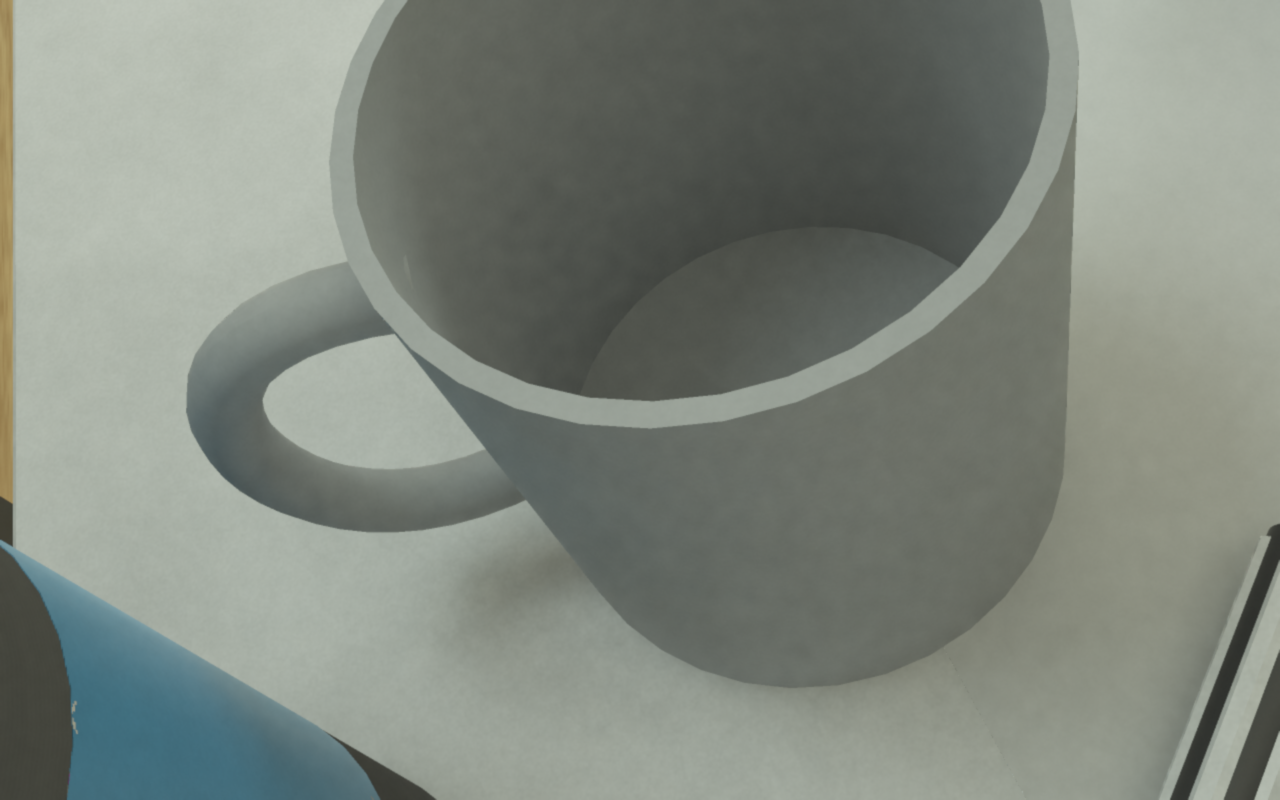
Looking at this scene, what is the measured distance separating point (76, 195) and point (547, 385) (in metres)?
0.13

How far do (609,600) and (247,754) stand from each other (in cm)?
8.1

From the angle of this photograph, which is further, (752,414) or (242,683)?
(242,683)

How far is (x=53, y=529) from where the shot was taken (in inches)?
10.97

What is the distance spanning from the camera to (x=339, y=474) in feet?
0.73

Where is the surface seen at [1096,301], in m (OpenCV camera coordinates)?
(0.076, -0.016, 0.249)

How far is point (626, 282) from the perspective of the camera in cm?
25.9

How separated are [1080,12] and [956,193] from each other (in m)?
0.07

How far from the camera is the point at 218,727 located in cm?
15.6

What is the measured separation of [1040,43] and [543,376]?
103mm

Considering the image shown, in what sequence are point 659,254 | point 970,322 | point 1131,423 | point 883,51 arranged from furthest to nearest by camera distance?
point 659,254
point 1131,423
point 883,51
point 970,322

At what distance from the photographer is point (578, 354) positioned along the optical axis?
0.26m

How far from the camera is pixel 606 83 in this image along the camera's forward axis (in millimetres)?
220

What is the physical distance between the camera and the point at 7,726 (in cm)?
11.9

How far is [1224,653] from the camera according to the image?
20.8 centimetres

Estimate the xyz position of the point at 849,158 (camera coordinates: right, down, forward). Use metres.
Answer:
(0.034, -0.039, 0.242)

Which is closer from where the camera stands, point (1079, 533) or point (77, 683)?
point (77, 683)
